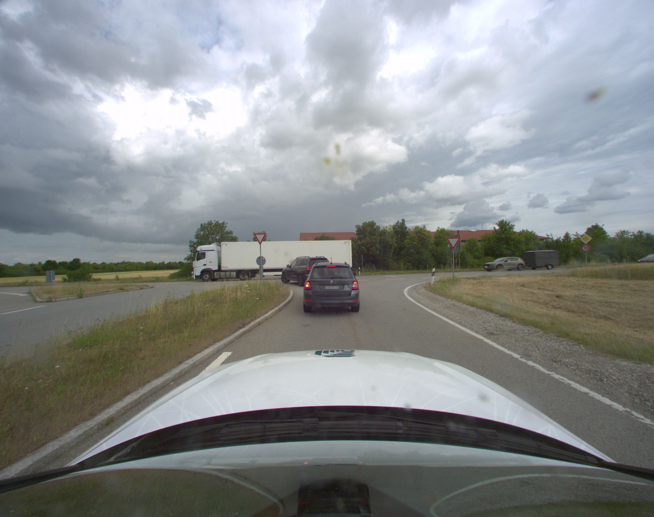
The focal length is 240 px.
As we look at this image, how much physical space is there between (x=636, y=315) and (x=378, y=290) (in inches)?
315

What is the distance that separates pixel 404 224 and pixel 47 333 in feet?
157

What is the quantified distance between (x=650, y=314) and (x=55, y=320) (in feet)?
54.3

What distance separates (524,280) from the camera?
14.4 metres

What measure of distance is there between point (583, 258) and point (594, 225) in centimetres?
1616

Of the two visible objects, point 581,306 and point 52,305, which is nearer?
point 581,306

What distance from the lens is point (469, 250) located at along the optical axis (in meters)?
44.2

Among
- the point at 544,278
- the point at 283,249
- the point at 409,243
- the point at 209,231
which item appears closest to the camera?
the point at 544,278

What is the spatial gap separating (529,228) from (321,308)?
5809 centimetres

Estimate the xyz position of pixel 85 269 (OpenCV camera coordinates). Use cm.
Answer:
(-3443, 180, 3423)

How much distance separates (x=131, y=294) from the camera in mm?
13199

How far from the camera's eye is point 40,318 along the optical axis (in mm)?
7422

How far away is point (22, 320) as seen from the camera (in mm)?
7251

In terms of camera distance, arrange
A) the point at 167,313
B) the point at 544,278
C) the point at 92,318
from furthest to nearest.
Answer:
the point at 544,278 → the point at 92,318 → the point at 167,313

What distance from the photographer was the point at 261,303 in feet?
24.7

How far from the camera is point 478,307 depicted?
24.5 ft

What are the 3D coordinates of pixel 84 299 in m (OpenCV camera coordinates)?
(-11.66, 1.98, 11.56)

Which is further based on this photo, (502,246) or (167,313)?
(502,246)

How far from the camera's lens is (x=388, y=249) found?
38.8m

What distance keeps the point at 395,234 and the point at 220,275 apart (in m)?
34.1

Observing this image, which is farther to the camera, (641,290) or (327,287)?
(641,290)

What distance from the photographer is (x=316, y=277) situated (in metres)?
6.70

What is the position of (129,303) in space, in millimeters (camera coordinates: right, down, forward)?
(-8151, 1853, 9854)
